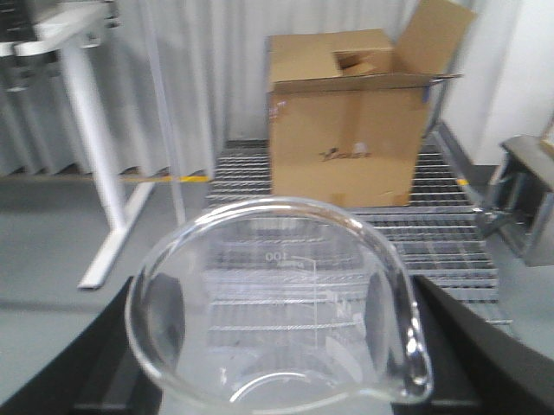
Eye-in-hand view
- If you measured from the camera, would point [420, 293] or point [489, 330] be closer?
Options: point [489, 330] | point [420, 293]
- point [489, 330]
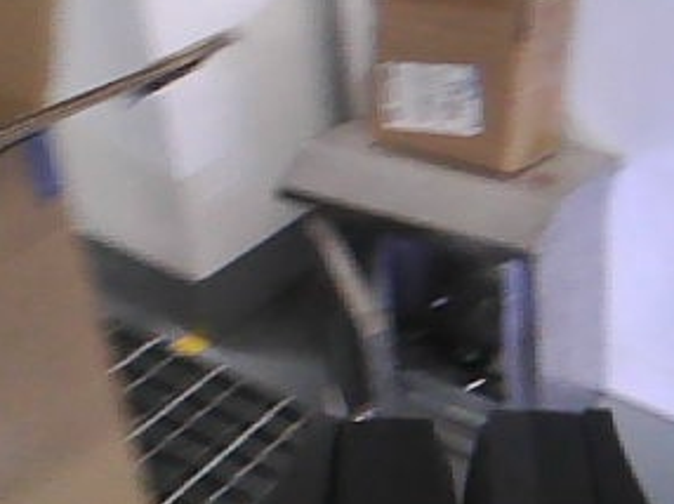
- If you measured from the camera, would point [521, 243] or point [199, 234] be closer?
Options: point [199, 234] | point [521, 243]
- point [521, 243]
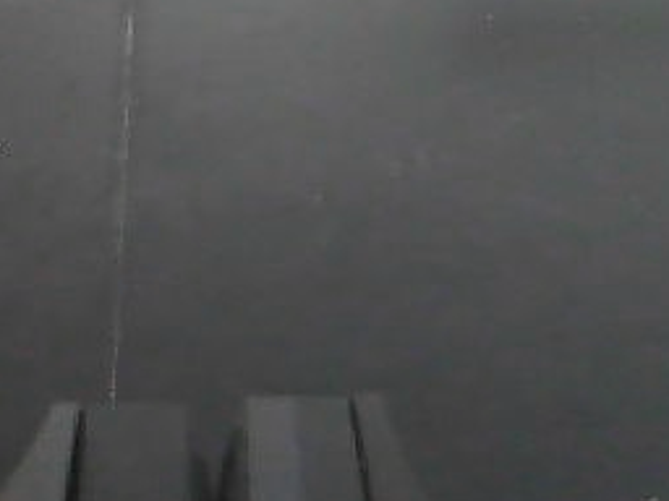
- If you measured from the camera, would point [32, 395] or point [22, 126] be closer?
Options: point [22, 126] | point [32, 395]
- point [32, 395]
